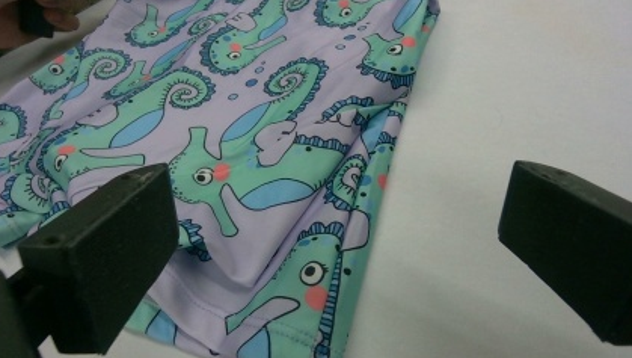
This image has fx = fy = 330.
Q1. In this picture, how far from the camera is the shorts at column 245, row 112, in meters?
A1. It's roughly 0.197 meters from the lens.

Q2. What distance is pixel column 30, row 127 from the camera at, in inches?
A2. That's 8.9 inches.

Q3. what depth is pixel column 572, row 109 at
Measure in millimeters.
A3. Somewhere near 165 millimeters.

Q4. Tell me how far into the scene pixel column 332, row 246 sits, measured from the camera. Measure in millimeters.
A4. That's 131 millimeters.

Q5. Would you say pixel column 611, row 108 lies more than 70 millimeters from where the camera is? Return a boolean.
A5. true

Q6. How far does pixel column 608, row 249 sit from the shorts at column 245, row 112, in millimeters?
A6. Around 175 millimeters, point to point.

